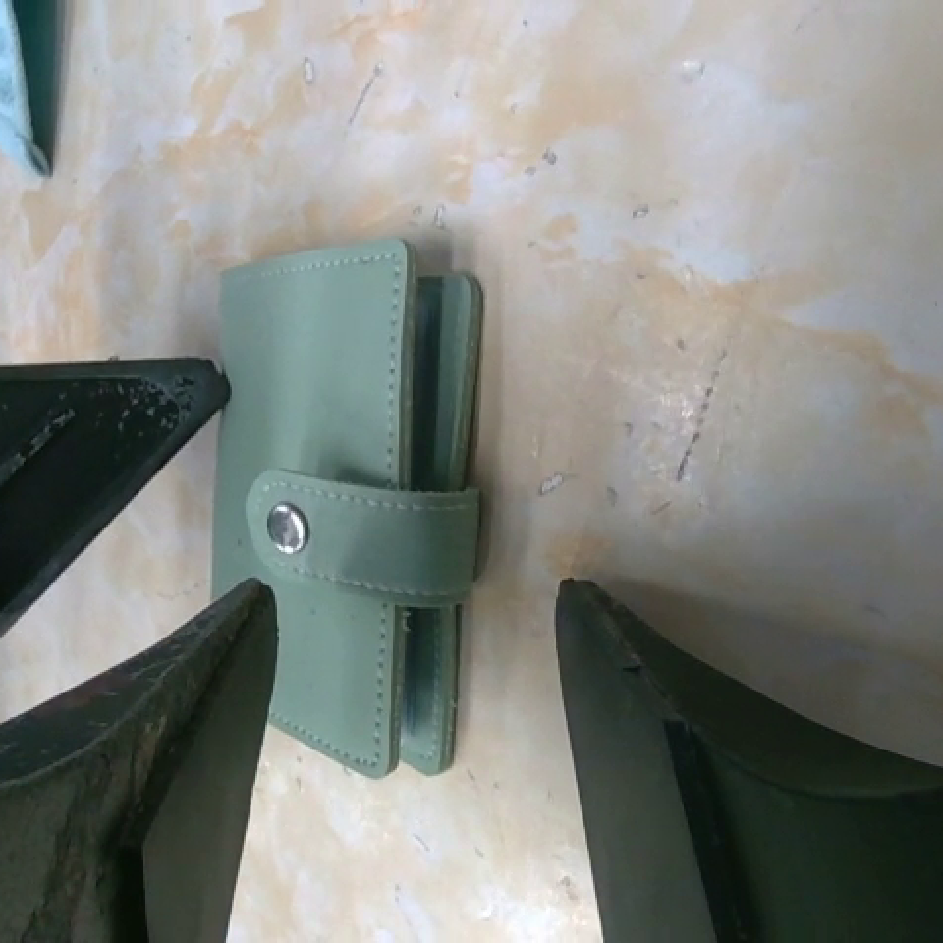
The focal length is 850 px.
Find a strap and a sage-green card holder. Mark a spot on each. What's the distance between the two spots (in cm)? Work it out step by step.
Strap: pixel (388, 539), depth ≈ 15.8 cm
Sage-green card holder: pixel (352, 334), depth ≈ 16.9 cm
Difference across the image ≈ 4.0 cm
Depth difference = 16.9 - 15.8 = 1.1 cm
Distance = √(difference across the image² + depth difference²) = √(4.0² + 1.1²) = 4.1 cm
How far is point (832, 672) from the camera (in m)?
0.123
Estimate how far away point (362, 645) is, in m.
0.168
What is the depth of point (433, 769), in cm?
18.0
